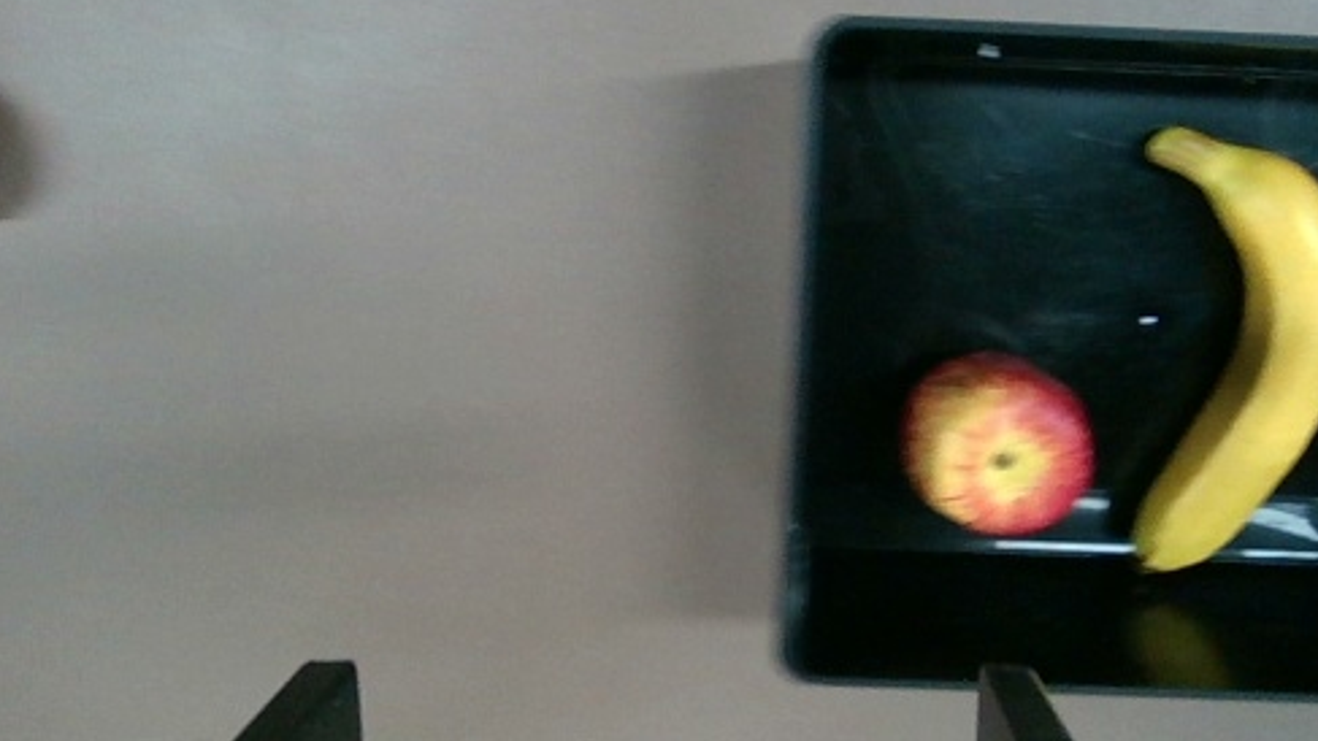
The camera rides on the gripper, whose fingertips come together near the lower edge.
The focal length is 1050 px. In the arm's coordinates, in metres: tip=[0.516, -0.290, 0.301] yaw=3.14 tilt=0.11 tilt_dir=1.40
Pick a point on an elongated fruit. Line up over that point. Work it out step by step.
Elongated fruit: pixel (1257, 423)
Where the gripper would land: (723, 329)
Gap right in the image ≈ 0.222 m
Gap up in the image ≈ -0.036 m
Image right, in the arm's axes = (cos(yaw), sin(yaw)) = (cos(3.14), sin(3.14)) = (-1.000, 0.002)
Image up, in the arm's axes = (-sin(yaw), cos(yaw)) = (-0.002, -1.000)
Move = gap right × image right + gap up × image up = 0.222 × (-1.000, 0.002) + (-0.036) × (-0.002, -1.000) = (-0.222, 0.036) m
Target = tip + move = (0.516, -0.290) + (-0.222, 0.036) = (0.294, -0.254) m
Distance to move = √((-0.222)² + 0.036²) = 0.225 m
Lined up to begin with (within 0.02 m)? 0.225 ≥ 0.02, so no
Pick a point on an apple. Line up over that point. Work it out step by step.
Apple: pixel (991, 436)
Where the gripper would land: (723, 329)
Gap right in the image ≈ 0.104 m
Gap up in the image ≈ -0.030 m
Image right, in the arm's axes = (cos(yaw), sin(yaw)) = (cos(3.14), sin(3.14)) = (-1.000, 0.002)
Image up, in the arm's axes = (-sin(yaw), cos(yaw)) = (-0.002, -1.000)
Move = gap right × image right + gap up × image up = 0.104 × (-1.000, 0.002) + (-0.030) × (-0.002, -1.000) = (-0.104, 0.030) m
Target = tip + move = (0.516, -0.290) + (-0.104, 0.030) = (0.412, -0.260) m
Distance to move = √((-0.104)² + 0.030²) = 0.108 m
Lined up to begin with (within 0.02 m)? 0.108 ≥ 0.02, so no
